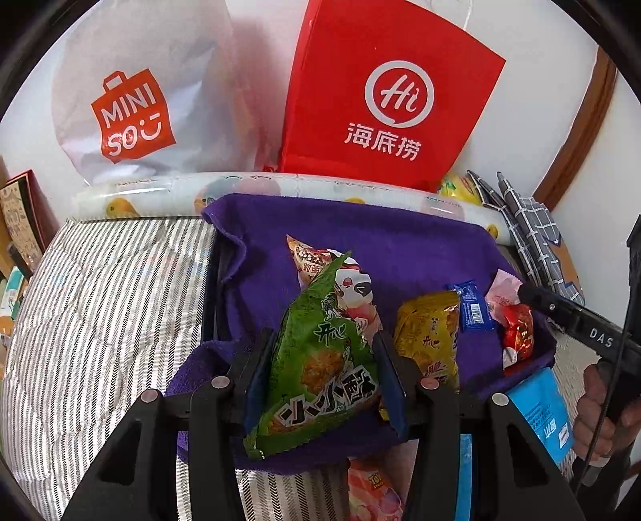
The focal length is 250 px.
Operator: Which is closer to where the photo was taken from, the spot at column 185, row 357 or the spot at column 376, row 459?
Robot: the spot at column 376, row 459
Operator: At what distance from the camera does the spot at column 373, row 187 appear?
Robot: roughly 0.252 m
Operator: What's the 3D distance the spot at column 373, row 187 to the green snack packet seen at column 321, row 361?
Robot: roughly 0.213 m
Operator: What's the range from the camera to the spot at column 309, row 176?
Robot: roughly 0.234 m
